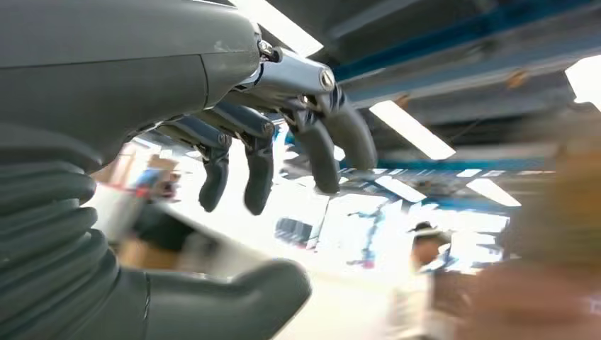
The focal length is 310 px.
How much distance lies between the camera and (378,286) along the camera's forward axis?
40.7 cm

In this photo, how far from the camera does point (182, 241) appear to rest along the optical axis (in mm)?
941
